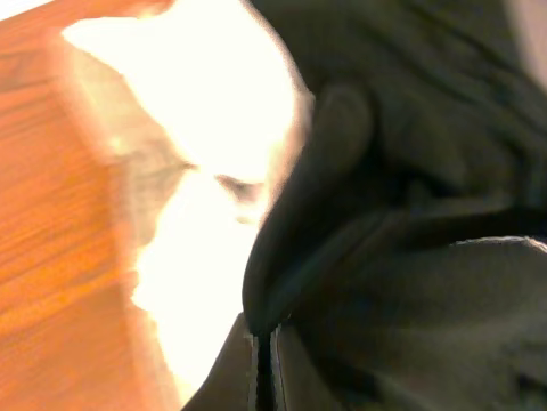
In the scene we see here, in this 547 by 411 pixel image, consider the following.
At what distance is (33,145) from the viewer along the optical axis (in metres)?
0.37

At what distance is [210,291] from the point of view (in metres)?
0.28

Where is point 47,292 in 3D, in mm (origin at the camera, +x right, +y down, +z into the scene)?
(-204, 79, 324)

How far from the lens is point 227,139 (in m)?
0.32

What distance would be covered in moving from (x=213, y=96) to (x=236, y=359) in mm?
306

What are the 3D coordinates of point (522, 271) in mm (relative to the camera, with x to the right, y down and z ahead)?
(199, 52, 300)

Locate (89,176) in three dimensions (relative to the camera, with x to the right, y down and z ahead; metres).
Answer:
(-0.181, -0.029, 0.356)

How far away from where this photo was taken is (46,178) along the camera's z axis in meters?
0.36

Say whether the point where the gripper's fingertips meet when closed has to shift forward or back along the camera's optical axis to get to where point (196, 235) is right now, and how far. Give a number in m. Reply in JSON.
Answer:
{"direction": "forward", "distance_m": 0.206}

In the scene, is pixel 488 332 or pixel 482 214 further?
pixel 482 214

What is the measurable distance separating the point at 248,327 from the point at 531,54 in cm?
41.5

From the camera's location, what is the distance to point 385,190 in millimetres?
325

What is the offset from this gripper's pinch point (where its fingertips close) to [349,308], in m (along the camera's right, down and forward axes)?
(0.063, 0.047, 0.200)

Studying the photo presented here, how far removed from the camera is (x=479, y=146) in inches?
13.15

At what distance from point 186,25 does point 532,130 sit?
13.54 inches

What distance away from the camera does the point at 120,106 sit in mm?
366

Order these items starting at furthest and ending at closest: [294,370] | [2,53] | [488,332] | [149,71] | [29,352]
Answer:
[2,53] → [149,71] → [29,352] → [488,332] → [294,370]

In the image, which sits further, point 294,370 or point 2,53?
point 2,53

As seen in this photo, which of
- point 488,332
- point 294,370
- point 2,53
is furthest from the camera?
point 2,53

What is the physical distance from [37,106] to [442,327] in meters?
0.44

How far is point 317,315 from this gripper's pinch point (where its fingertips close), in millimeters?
210

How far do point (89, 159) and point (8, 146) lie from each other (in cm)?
9.0

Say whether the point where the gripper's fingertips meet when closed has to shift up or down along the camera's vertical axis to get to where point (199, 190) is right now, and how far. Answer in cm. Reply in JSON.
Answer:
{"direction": "up", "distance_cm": 4.7}

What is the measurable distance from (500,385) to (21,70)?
54.6 centimetres

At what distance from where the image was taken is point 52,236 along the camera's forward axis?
33.9 centimetres

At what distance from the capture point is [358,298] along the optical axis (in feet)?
0.98

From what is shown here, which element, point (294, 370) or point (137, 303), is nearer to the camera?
point (294, 370)
